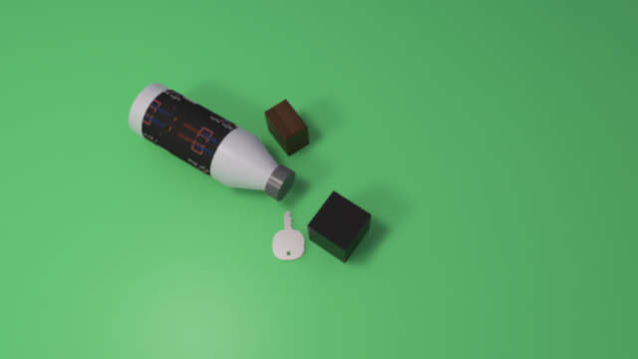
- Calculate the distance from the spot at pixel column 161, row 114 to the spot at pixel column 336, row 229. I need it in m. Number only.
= 0.19
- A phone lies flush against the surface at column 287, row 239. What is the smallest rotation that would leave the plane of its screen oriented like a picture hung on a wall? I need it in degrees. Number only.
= 90
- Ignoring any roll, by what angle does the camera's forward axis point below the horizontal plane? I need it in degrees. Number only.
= 66
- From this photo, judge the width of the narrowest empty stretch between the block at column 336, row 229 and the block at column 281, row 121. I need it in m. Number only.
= 0.07
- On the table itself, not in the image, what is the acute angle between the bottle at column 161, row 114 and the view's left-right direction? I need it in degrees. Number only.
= 32
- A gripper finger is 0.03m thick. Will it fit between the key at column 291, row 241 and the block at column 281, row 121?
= Yes
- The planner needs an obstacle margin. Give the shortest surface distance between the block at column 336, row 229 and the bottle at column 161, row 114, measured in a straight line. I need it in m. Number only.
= 0.04
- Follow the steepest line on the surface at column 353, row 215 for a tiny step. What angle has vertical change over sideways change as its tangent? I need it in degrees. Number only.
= 0
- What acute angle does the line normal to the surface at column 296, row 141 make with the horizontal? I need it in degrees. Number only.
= 0
